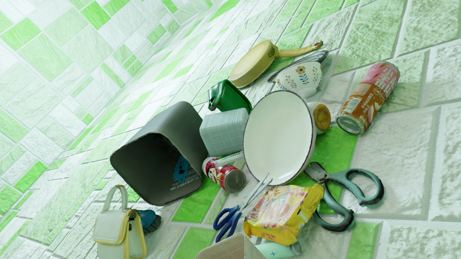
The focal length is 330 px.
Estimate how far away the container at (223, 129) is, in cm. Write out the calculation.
Edge pixels: (199, 130), (244, 130)
True span parallel to the image plane ≈ 11.2 cm
Span in the image = 244 − 199 = 45 px
Depth = focal length × true span / span in the image = 330 × 11.2 / 45 = 82.1 cm
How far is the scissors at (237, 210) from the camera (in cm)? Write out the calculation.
Edge pixels: (267, 173), (217, 242)
True span parallel to the image plane ≈ 16.5 cm
Span in the image = √((267 − 217)² + (242 − 173)²) = 85 px
Depth = focal length × true span / span in the image = 330 × 16.5 / 85 = 64.1 cm
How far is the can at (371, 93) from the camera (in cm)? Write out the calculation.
Edge pixels: (390, 63), (344, 131)
True span parallel to the image plane ≈ 15.4 cm
Span in the image = √((390 − 344)² + (131 − 63)²) = 82 px
Depth = focal length × true span / span in the image = 330 × 15.4 / 82 = 62.0 cm
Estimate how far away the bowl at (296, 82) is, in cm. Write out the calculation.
Edge pixels: (275, 79), (321, 79)
True span parallel to the image plane ≈ 11.2 cm
Span in the image = 321 − 275 = 46 px
Depth = focal length × true span / span in the image = 330 × 11.2 / 46 = 80.3 cm
